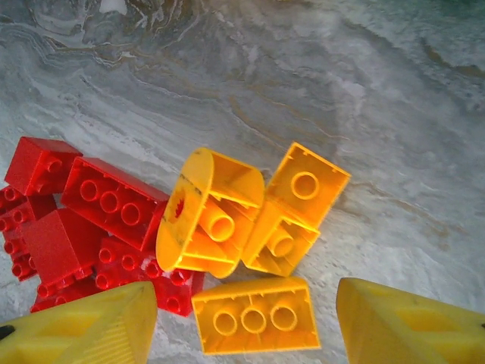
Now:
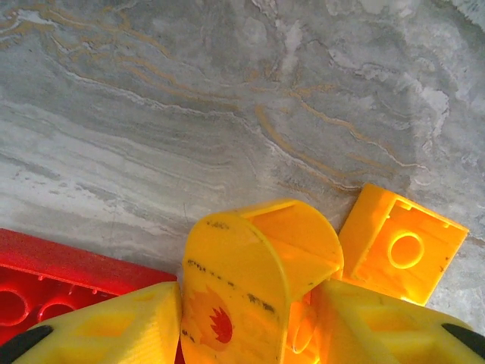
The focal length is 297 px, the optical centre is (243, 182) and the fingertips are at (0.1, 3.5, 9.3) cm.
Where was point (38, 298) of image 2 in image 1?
[102, 188]
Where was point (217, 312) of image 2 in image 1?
[180, 201]
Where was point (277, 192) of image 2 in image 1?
[239, 150]
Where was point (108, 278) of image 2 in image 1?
[137, 185]
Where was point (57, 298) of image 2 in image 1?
[111, 189]
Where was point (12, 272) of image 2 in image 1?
[93, 171]
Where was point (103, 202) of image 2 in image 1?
[144, 149]
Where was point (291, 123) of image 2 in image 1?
[250, 105]
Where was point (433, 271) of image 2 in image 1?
[325, 204]
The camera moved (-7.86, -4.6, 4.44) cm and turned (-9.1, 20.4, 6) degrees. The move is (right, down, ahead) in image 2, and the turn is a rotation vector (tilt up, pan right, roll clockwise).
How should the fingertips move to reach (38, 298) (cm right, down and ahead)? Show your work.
In image 1: (102, 188)
Lens distortion: small
With the camera's turn undone = (102, 188) rotated by (9.1, -20.4, -6) degrees = (-65, 161)
Parallax in y = 161 - 298 = -137 px
Pixels from centre = 161 - 182 = -21 px
Depth = (focal length * move down - pixels from centre * move ahead) / parallax = (297 * (-4.6) - (-21) * 4.44) / (-137) = (-1366.2 - (-93.24)) / (-137) = -1272.96 / (-137) = 9.3 cm
Right of the camera = (x - centre x) * depth / focal length = (38 - 243) * 9.3 / 297 = -6.4 cm
Down from the camera = (y - centre y) * depth / focal length = (298 - 182) * 9.3 / 297 = 3.6 cm
From the fingertips = (right, down, depth) - fingertips = (-6.4, 3.6, 9.3) - (0.1, 3.5, 9.3) = (-6.5, 0.1, 0.0) cm
Between the fingers? no
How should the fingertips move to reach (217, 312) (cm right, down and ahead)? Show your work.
In image 1: (180, 201)
Lens distortion: small
With the camera's turn undone = (180, 201) rotated by (9.1, -20.4, -6) degrees = (55, 166)
Parallax in x = 55 - 217 = -162 px
Pixels from centre = 55 - 243 = -188 px
Depth = (focal length * move right - pixels from centre * move ahead) / parallax = (297 * (-7.86) - (-188) * 4.44) / (-162) = (-2334.42 - (-834.72)) / (-162) = -1499.7 / (-162) = 9.3 cm
Right of the camera = (x - centre x) * depth / focal length = (217 - 243) * 9.3 / 297 = -0.8 cm
Down from the camera = (y - centre y) * depth / focal length = (312 - 182) * 9.3 / 297 = 4.1 cm
From the fingertips = (right, down, depth) - fingertips = (-0.8, 4.1, 9.3) - (0.1, 3.5, 9.3) = (-0.9, 0.6, 0.0) cm
Between the fingers? yes
